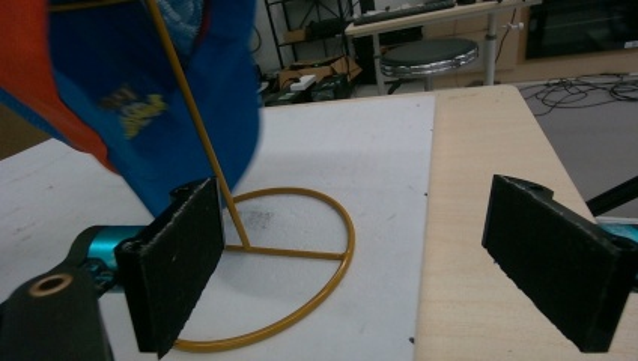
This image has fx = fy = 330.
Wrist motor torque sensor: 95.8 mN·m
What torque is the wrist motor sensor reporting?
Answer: 95.8 mN·m
the spot located at (203, 83) vs the spot at (366, 26), which is further away
Answer: The spot at (366, 26) is more distant.
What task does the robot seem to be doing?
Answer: It seems to be handling a blue and orange fabric item at a gold-coloured wire stand, perhaps hanging it up or taking it off.
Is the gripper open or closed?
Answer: The gripper is open.
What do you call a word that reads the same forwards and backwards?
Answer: A palindrome
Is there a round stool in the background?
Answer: Yes, there is a round stool in the background.
